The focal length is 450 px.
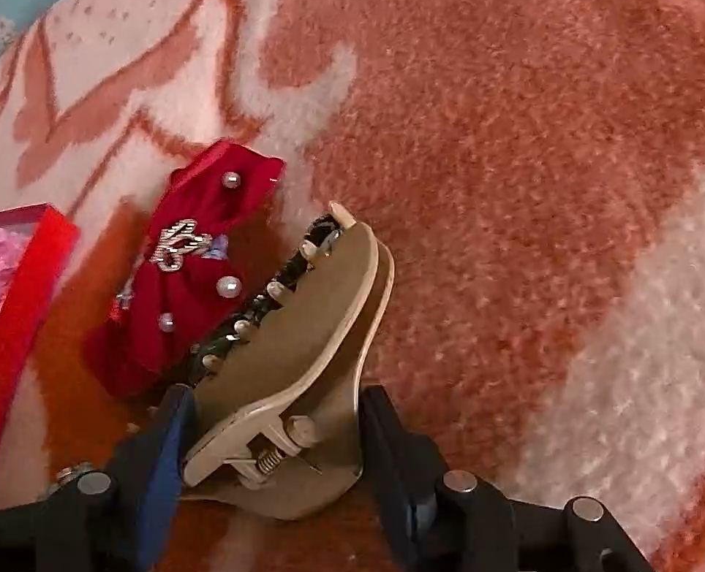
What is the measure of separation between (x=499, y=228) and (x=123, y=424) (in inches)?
6.25

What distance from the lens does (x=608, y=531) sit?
65mm

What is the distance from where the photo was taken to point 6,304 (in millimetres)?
176

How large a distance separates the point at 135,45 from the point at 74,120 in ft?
0.258

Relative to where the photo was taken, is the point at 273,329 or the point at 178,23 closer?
the point at 273,329

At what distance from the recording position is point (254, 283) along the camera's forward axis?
172 mm

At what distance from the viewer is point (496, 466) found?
9.7 centimetres

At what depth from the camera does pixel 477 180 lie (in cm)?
14.1

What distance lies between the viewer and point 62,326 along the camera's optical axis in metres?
0.194

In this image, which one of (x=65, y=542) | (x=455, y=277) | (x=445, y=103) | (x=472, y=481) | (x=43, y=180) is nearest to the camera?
(x=65, y=542)

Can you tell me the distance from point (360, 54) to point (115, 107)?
18.6cm

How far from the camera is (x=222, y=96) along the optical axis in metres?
0.247

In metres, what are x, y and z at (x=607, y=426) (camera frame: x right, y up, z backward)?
(0.060, -0.032, -0.089)

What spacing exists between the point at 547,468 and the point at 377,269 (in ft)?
0.215

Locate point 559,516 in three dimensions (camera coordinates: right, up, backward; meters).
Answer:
(0.042, -0.044, -0.073)

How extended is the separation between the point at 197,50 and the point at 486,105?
0.215 m

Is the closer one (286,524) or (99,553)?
(99,553)

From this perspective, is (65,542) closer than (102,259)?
Yes

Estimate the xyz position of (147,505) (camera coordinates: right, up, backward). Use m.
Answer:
(-0.036, -0.040, -0.069)

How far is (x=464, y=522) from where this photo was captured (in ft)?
0.227

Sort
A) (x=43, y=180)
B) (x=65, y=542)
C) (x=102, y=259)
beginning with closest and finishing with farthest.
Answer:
(x=65, y=542) → (x=102, y=259) → (x=43, y=180)

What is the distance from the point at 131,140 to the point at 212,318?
6.78 inches

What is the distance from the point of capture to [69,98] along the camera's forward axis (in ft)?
0.994
